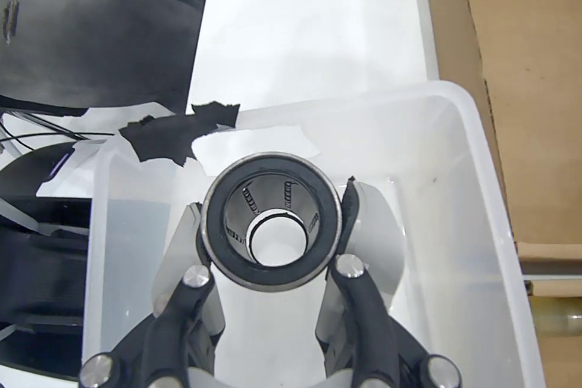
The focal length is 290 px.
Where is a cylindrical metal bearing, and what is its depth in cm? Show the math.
Location: (269, 166)
Edges: (200, 222), (340, 222)
Size in pixels = 340 - 200 = 140 px
Physical size: about 5.0 cm
Depth = focal length * physical size / size in pixels = 290 * 5.0 / 140 = 10.4 cm
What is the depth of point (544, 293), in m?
0.129
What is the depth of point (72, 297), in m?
0.525
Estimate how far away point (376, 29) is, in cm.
26.2
